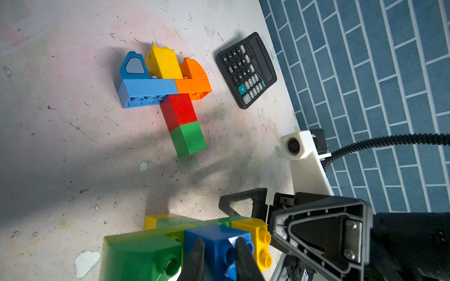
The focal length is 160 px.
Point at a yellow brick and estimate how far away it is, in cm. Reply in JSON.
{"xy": [161, 61], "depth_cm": 20.1}
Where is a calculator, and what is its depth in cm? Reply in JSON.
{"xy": [244, 61], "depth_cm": 34.8}
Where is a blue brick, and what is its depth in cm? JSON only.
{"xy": [336, 46], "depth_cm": 47.7}
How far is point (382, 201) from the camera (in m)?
0.535
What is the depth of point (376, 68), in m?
0.441
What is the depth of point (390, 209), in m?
0.531
